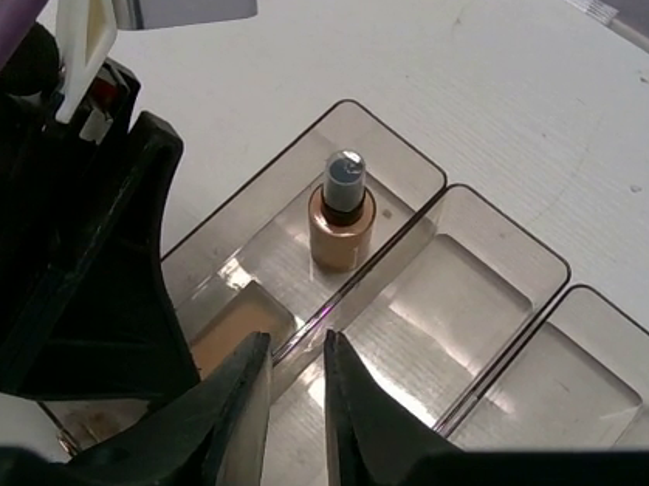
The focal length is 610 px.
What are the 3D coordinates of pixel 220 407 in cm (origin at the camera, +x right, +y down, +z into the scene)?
(-1.7, 2.7, 9.9)

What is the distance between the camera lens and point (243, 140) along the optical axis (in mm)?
406

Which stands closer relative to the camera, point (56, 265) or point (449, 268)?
point (56, 265)

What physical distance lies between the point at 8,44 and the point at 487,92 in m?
0.36

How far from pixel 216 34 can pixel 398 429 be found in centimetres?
40.5

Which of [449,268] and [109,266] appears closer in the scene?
[109,266]

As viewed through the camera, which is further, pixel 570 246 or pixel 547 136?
pixel 547 136

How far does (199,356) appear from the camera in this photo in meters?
0.32

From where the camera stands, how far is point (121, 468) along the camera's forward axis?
68mm

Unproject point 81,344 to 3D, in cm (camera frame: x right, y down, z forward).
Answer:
(-8.4, 3.5, 20.6)

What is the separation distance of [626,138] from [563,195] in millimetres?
64

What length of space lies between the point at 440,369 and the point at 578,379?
0.08 metres

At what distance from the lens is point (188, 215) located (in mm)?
384

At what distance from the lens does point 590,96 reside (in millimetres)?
417

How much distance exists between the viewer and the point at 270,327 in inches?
12.71

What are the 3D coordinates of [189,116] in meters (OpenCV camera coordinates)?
(-0.091, -0.085, 0.414)

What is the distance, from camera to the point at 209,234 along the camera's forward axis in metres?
0.38

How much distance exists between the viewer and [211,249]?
0.37m

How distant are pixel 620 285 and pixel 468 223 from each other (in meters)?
0.10

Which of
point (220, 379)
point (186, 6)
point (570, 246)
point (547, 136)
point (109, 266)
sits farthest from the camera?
point (547, 136)

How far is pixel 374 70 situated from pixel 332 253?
156mm

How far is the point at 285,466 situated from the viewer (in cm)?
32.3

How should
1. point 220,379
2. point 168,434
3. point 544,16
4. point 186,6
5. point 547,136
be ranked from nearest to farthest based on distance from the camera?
point 168,434, point 220,379, point 186,6, point 547,136, point 544,16
